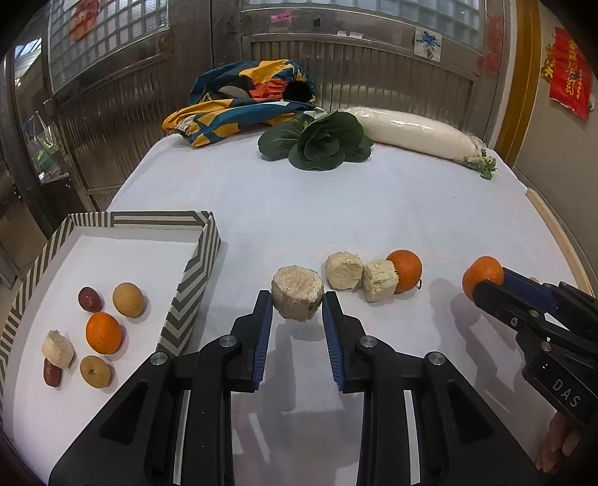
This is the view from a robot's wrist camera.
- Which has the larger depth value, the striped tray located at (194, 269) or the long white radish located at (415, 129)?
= long white radish
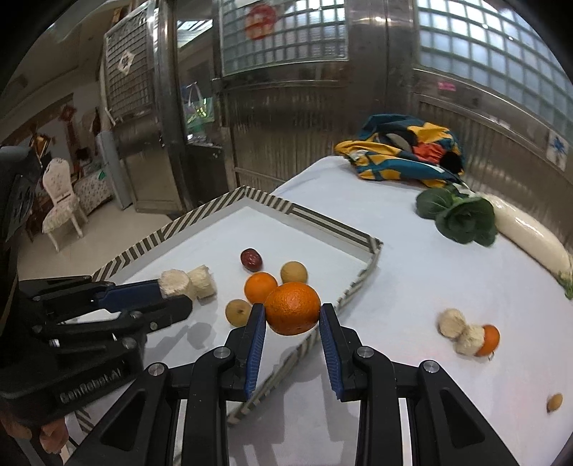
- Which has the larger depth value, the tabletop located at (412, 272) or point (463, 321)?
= tabletop located at (412, 272)
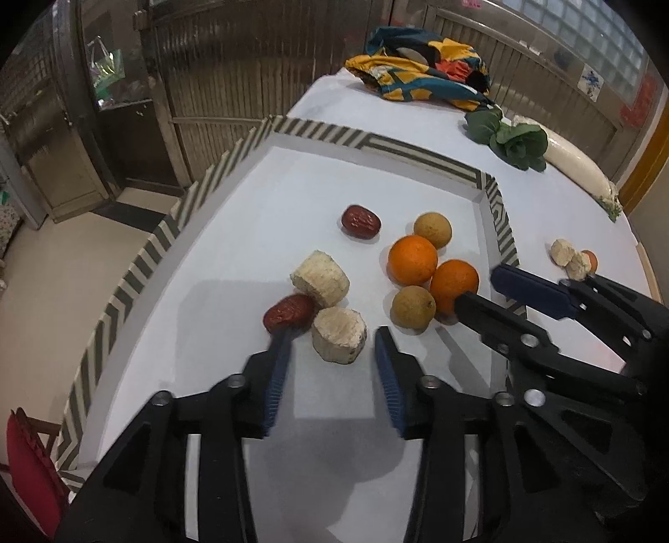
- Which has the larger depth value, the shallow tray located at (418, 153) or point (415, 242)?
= shallow tray located at (418, 153)
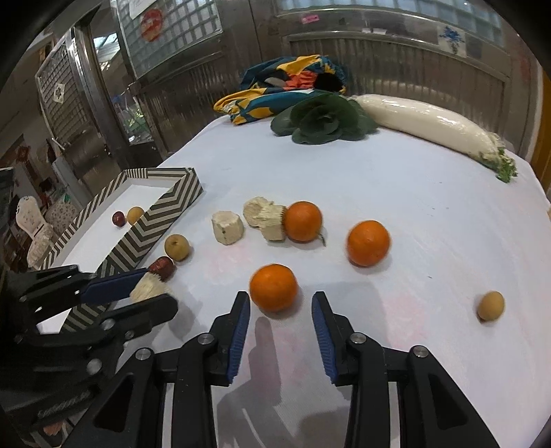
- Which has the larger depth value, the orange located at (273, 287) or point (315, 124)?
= point (315, 124)
